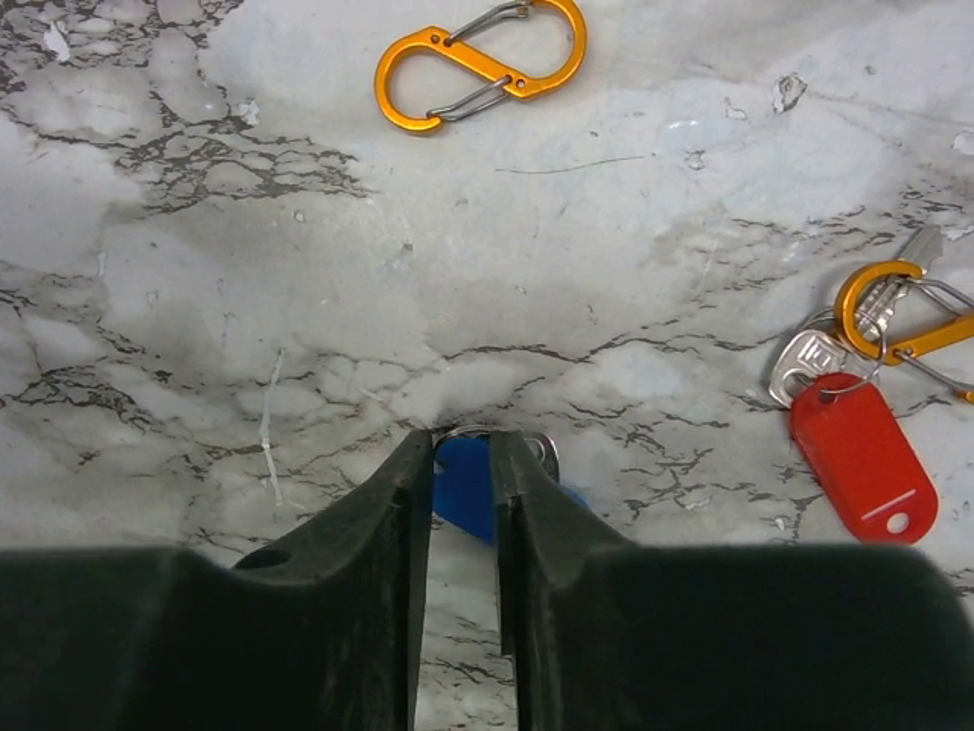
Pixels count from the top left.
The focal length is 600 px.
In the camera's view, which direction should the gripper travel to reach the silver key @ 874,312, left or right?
Right.
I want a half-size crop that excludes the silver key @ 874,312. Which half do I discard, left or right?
Right.
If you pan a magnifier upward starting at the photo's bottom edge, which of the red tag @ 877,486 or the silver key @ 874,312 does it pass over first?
The red tag.
